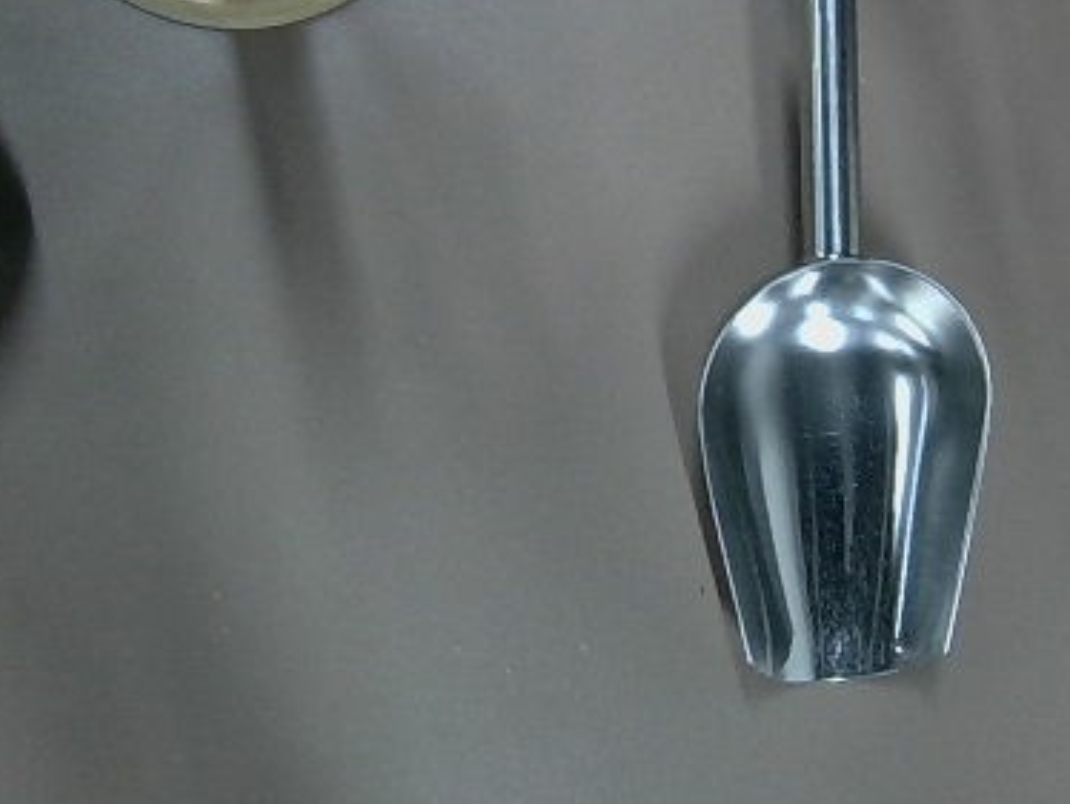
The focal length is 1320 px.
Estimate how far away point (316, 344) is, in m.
0.452
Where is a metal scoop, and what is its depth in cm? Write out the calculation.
Location: (845, 387)
Edge pixels: (728, 323), (971, 323)
Apparent size = 971 - 728 = 243 px
Real size ≈ 7.9 cm
Distance = focal length × real size / apparent size = 1320 × 7.9 / 243 = 42.9 cm
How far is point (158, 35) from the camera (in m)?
0.454
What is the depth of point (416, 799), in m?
0.445
